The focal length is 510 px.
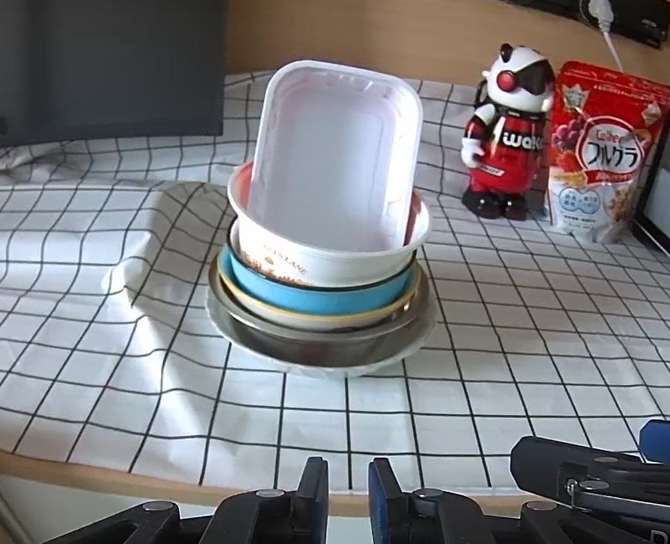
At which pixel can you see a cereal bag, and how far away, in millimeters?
(604, 154), 636 millimeters

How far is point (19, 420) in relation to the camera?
0.331m

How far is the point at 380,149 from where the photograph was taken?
40.0cm

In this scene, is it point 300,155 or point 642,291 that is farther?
point 642,291

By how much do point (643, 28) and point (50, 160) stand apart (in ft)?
2.994

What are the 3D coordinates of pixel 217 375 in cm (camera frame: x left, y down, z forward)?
(9.2, 8.0, 39.3)

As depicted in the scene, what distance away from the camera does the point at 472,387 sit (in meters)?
0.403

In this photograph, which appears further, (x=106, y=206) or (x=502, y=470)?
(x=106, y=206)

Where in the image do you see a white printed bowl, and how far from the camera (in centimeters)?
(315,257), 33.5 centimeters

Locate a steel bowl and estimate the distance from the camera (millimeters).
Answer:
(322, 343), 354 millimeters

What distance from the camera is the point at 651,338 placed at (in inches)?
19.18

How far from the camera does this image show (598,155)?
0.631 m

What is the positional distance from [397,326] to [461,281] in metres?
0.201

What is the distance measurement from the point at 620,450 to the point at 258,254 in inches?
12.51

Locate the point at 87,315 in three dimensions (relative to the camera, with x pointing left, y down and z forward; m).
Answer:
(0.231, 0.034, 0.441)

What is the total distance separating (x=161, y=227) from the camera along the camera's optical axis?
526 mm

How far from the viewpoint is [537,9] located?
65.0 centimetres

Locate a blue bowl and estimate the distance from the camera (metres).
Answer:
(322,298), 0.348 metres

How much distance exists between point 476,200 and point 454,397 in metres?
0.384

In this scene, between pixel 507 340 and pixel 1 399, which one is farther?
pixel 507 340

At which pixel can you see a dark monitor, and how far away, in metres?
[19,23], 0.537 metres

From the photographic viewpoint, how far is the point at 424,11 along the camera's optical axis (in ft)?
2.170

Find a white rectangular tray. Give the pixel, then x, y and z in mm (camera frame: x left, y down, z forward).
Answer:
(336, 157), at (-1, -90, 400)
